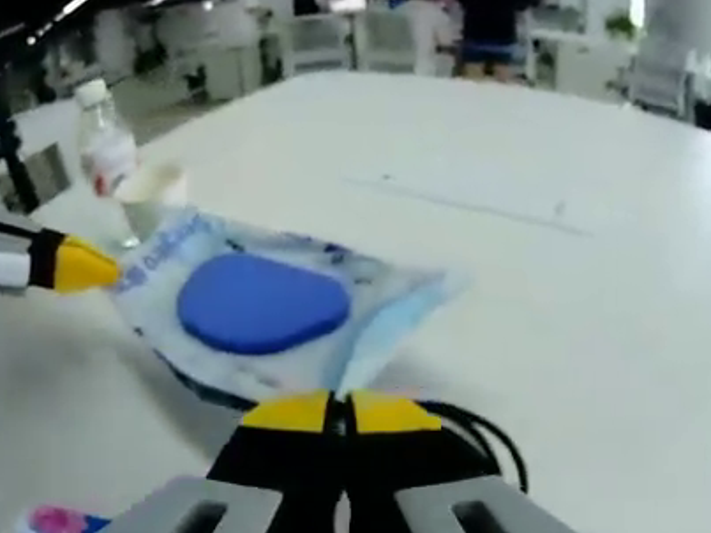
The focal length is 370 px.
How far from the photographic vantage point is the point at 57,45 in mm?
3205

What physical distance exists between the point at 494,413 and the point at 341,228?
0.219 meters

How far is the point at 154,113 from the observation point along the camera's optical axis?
3710mm

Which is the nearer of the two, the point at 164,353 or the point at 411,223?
the point at 164,353

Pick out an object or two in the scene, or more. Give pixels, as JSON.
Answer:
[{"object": "bag", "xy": [367, 307]}, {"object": "cable", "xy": [500, 433]}]

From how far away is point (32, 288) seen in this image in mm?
298

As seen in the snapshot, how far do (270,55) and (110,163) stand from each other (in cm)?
341.5

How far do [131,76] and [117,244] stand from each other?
17.481ft

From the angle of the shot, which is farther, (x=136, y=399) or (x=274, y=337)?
(x=136, y=399)

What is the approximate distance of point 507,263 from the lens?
294 millimetres

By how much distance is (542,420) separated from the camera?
0.186 m

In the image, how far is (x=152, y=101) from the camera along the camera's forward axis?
3940 mm

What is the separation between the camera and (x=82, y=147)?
282 mm

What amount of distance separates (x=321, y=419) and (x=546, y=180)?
1.339 ft

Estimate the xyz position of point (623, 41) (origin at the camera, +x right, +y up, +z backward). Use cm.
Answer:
(225.8, 173.2, -205.7)

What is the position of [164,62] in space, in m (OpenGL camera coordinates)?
(-2.654, 2.803, -4.171)

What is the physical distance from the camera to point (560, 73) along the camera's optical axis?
7.404 ft

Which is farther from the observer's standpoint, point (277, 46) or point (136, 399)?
point (277, 46)
